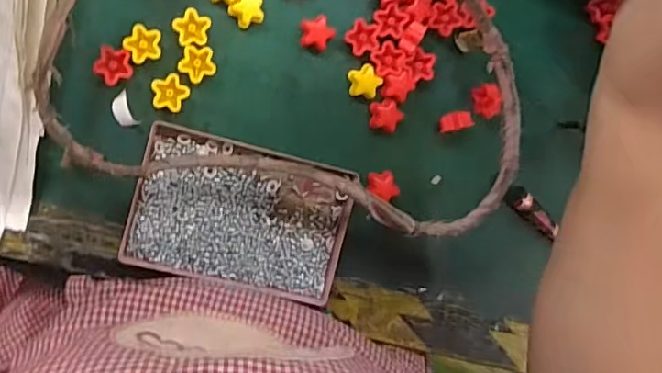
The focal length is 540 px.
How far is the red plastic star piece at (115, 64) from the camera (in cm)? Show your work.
Edges: (110, 46), (110, 87)
Real size ≈ 3.0 cm
Apparent size = 87 - 46 = 41 px
Distance = focal length · real size / apparent size = 540 · 3.0 / 41 = 39.5 cm
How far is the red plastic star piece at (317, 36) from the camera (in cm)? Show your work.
Edges: (318, 15), (318, 52)
Real size ≈ 2.8 cm
Apparent size = 52 - 15 = 37 px
Distance = focal length · real size / apparent size = 540 · 2.8 / 37 = 40.9 cm
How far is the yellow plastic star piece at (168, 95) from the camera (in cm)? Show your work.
Edges: (172, 72), (172, 113)
Real size ≈ 3.0 cm
Apparent size = 113 - 72 = 41 px
Distance = focal length · real size / apparent size = 540 · 3.0 / 41 = 39.5 cm
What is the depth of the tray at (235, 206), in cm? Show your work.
Edges: (133, 194), (342, 247)
Real size ≈ 16.2 cm
Apparent size = √((342 - 133)² + (247 - 194)²) = 216 px
Distance = focal length · real size / apparent size = 540 · 16.2 / 216 = 40.5 cm
